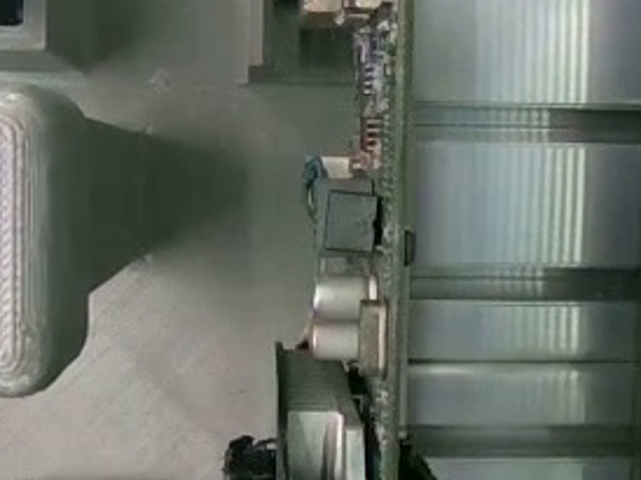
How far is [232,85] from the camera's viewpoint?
219mm

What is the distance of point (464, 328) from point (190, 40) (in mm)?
98

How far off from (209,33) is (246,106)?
0.019 meters

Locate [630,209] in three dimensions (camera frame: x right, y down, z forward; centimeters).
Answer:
(7.7, -0.8, 23.3)

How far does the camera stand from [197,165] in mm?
220

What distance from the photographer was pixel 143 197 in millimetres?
216

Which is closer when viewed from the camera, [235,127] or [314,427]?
[314,427]

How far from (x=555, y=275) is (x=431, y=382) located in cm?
4.1

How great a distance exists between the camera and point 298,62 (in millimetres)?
199

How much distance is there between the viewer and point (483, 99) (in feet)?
0.752

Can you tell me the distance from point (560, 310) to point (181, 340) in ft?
0.310

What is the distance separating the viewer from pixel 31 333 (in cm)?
8.1

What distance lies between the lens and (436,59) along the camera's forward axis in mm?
228

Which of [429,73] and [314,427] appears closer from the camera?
[314,427]

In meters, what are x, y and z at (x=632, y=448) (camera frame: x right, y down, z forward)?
(0.078, 0.052, 0.237)

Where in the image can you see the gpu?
(377, 165)

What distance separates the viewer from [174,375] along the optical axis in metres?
0.224

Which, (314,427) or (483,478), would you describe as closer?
(314,427)
